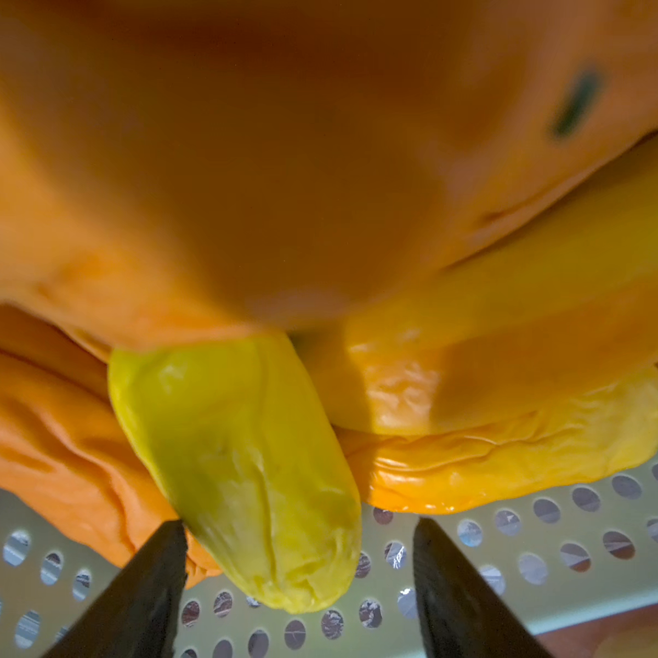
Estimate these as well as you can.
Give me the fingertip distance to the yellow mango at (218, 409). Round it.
Roughly 0.04 m

